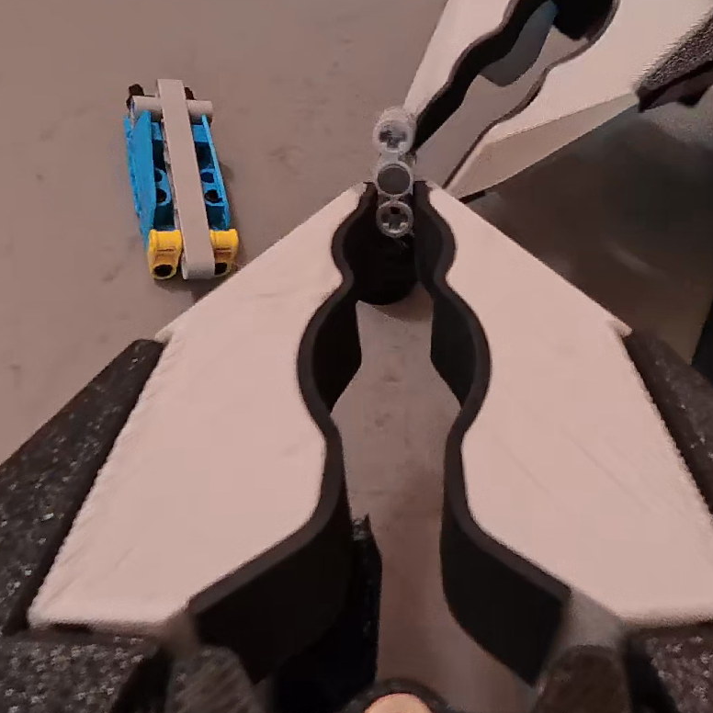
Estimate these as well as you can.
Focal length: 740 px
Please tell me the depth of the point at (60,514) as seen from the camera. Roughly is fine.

about 0.08 metres

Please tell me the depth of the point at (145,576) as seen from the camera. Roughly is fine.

about 0.07 metres

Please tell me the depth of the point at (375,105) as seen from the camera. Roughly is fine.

about 0.30 metres

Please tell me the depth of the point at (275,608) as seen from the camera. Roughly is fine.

about 0.07 metres

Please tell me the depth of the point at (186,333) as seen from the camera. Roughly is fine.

about 0.10 metres

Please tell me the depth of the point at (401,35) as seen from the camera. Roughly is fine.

about 0.33 metres

